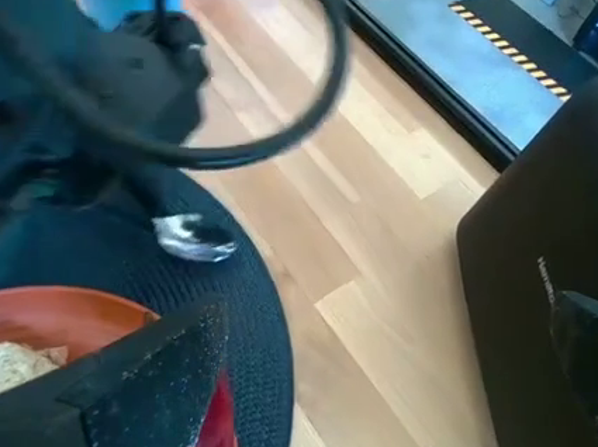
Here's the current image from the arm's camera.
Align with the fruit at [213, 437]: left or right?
left

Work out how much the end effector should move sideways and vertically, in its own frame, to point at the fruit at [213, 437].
left: 2.7 in, down: 3.8 in

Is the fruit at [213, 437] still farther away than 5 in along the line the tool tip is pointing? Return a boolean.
false

